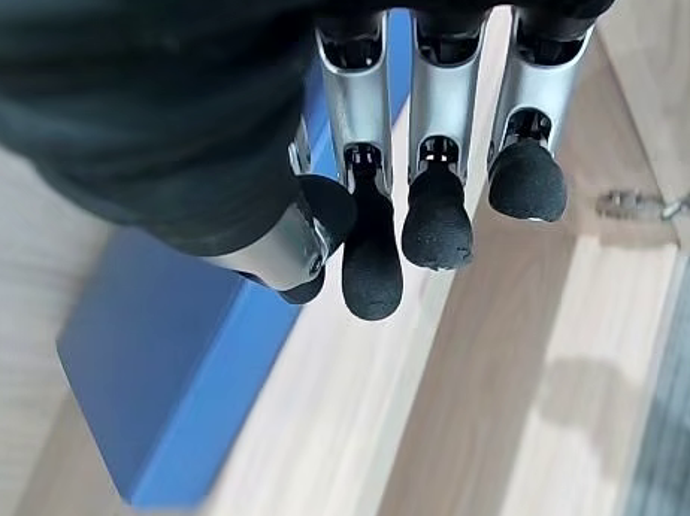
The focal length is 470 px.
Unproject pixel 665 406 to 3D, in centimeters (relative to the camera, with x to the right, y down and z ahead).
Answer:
(35.8, 16.6, 53.0)

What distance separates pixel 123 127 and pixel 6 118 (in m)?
0.01

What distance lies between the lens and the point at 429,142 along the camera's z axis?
0.426 feet

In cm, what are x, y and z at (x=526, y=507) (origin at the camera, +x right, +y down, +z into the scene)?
(19.5, 26.9, 51.2)

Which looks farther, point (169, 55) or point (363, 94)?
point (363, 94)

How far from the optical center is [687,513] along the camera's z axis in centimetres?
48.6

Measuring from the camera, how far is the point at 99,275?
40.2 cm

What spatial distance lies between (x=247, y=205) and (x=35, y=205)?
0.38m

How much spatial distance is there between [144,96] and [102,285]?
0.39m

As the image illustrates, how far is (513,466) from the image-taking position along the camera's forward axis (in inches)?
21.03

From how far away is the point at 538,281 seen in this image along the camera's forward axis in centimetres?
58.5

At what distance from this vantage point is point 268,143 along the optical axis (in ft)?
0.21

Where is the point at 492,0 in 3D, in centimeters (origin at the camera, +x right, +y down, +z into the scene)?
(2.2, -3.9, 7.2)

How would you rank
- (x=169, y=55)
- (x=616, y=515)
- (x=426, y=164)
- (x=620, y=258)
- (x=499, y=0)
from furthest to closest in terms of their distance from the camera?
(x=620, y=258) → (x=616, y=515) → (x=426, y=164) → (x=499, y=0) → (x=169, y=55)

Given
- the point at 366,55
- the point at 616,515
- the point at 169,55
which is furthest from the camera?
the point at 616,515

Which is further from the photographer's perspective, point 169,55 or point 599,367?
point 599,367

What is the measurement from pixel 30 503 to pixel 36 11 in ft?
1.66

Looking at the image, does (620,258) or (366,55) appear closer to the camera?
(366,55)

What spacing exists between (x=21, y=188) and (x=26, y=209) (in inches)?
0.64

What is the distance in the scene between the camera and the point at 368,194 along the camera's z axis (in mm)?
127

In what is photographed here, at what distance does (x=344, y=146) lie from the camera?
13.1 cm

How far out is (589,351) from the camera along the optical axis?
21.06 inches

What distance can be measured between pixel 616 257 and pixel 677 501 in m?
0.26
